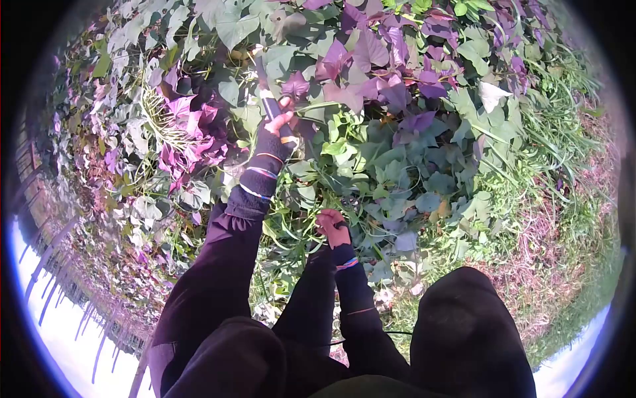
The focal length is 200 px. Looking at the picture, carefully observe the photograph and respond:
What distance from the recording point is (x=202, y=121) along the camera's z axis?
0.43m

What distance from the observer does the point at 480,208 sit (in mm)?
639

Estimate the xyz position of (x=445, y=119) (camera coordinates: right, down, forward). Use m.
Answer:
(0.365, -0.252, 0.492)

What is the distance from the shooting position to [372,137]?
0.50 metres

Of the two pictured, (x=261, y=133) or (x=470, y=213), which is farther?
(x=470, y=213)

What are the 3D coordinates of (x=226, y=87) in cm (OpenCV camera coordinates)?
(-26.3, -31.6, 44.5)

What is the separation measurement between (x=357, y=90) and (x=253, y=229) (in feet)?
1.12

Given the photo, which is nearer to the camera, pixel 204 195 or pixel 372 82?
pixel 372 82

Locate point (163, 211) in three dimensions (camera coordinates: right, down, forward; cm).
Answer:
(-62.8, 2.9, 62.3)

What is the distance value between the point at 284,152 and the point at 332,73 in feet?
0.61

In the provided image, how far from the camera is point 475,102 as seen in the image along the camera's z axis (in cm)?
42.8

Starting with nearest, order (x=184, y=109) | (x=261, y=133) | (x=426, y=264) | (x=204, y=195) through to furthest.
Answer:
(x=261, y=133), (x=184, y=109), (x=204, y=195), (x=426, y=264)

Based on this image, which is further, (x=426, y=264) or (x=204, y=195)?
(x=426, y=264)

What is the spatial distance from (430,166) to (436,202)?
12.8 centimetres

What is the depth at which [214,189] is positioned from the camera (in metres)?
0.61

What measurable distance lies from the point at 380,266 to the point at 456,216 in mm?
406

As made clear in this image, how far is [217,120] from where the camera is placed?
50.2cm

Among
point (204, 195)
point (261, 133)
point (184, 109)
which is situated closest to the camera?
point (261, 133)

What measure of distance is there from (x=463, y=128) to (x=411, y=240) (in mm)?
435

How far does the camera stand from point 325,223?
467 millimetres

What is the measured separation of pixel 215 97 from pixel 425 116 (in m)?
0.59

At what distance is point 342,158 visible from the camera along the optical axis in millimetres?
556

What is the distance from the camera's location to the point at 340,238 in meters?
0.43
